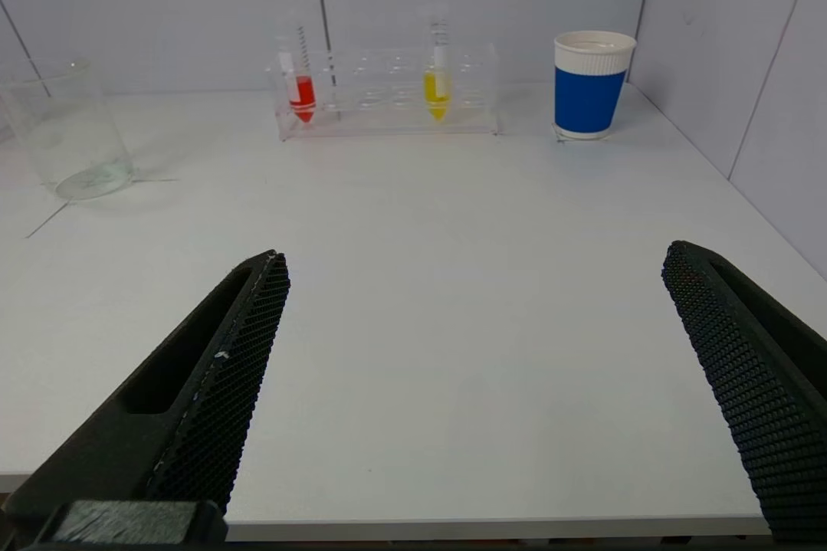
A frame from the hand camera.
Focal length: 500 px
Question: how long is the blue paper cup actually, not in the image
Answer: 111 mm

Question: Quick check: the blue paper cup wider than 100 mm? Reply YES or NO.
Answer: NO

